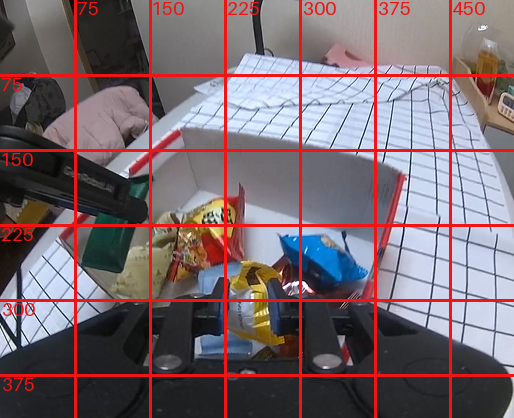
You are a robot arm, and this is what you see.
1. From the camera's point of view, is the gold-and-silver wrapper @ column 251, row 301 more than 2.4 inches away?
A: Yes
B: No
A: Yes
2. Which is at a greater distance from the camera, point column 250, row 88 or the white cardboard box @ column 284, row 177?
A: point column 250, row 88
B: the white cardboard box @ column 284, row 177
A: point column 250, row 88
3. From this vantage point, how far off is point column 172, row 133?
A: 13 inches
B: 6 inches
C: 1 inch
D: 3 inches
A: 13 inches
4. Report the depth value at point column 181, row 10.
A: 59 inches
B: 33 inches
B: 33 inches
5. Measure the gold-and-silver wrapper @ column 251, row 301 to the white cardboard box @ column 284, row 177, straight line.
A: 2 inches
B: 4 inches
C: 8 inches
C: 8 inches
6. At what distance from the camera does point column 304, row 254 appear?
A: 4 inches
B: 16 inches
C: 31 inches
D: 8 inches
D: 8 inches
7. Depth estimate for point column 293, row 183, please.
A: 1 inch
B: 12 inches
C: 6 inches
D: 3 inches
B: 12 inches
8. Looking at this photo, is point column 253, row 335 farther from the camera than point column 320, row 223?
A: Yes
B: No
B: No
